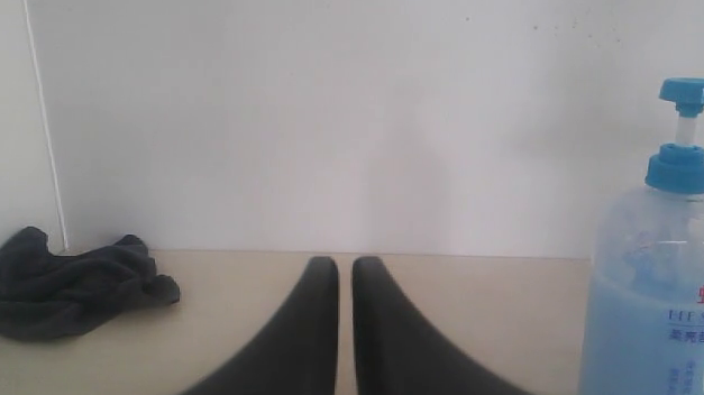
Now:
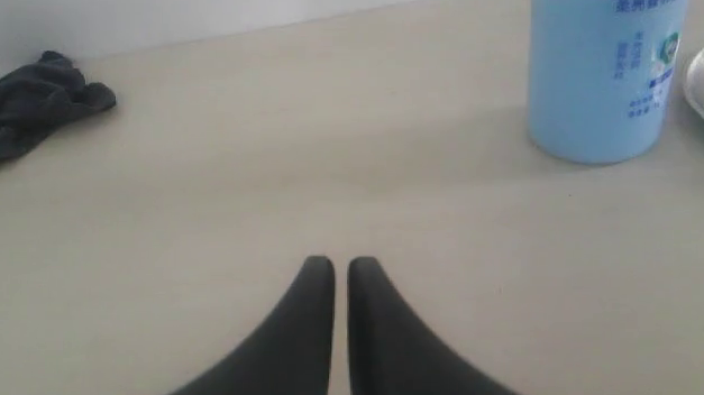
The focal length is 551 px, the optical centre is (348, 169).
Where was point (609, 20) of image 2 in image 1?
[662, 345]
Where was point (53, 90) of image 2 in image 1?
[128, 276]
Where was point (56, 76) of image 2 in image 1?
[133, 262]
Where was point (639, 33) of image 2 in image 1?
[691, 362]
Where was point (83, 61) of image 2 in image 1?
[158, 251]
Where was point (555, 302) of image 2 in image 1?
out of view
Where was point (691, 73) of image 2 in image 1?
out of view
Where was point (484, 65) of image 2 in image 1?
[533, 341]
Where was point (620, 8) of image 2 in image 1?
[673, 336]
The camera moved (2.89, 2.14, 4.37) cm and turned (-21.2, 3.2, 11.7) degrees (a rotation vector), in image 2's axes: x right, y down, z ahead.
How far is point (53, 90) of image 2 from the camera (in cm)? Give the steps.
In image 1: (128, 276)
Lens distortion: small
With the camera's turn undone = (128, 276) rotated by (21.2, -3.2, -11.7) degrees = (101, 117)
Parallax in x = 101 - 53 = 48 px
Pixels from centre = 101 - 348 = -247 px
Depth = (focal length · move right - pixels from centre · move ahead) / parallax = (551 · 2.89 - (-247) · 4.37) / 48 = (1592.39 - (-1079.39)) / 48 = 2671.78 / 48 = 55.7 cm
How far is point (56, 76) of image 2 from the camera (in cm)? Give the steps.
In image 1: (133, 262)
Lens distortion: small
With the camera's turn undone = (133, 262) rotated by (21.2, -3.2, -11.7) degrees = (101, 103)
Parallax in x = 101 - 56 = 45 px
Pixels from centre = 101 - 348 = -247 px
Depth = (focal length · move right - pixels from centre · move ahead) / parallax = (551 · 2.89 - (-247) · 4.37) / 45 = (1592.39 - (-1079.39)) / 45 = 2671.78 / 45 = 59.4 cm
